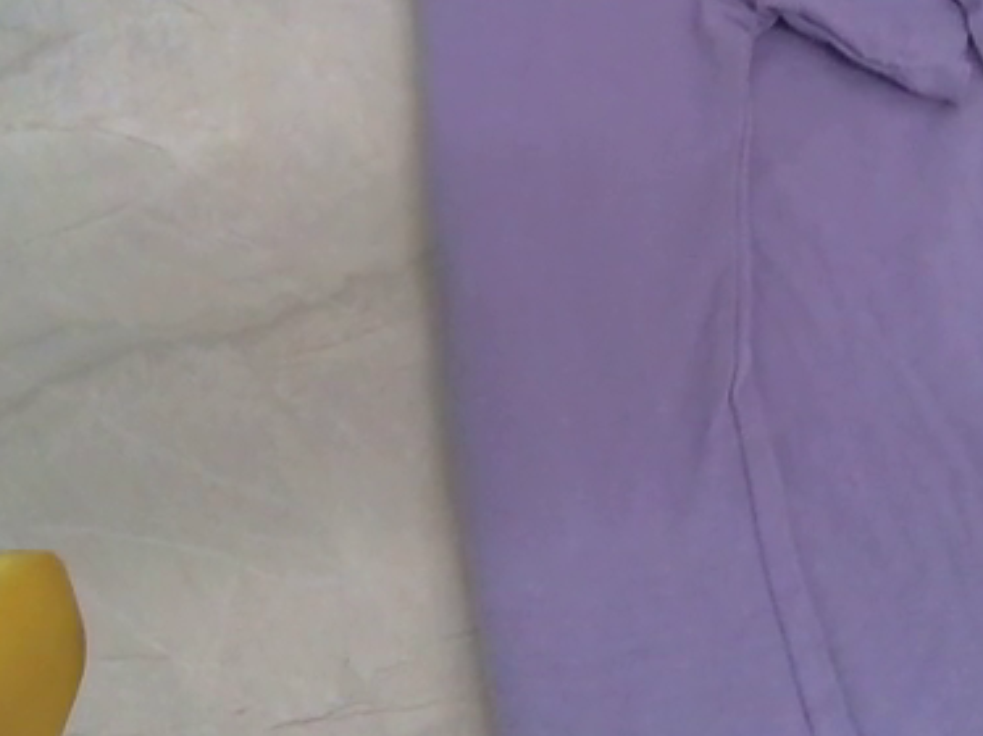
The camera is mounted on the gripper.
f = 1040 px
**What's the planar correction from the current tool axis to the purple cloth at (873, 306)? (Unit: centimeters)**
9.3cm to the right; 10.1cm down

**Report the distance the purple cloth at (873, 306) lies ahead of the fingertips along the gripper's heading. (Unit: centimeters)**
About 22.1cm

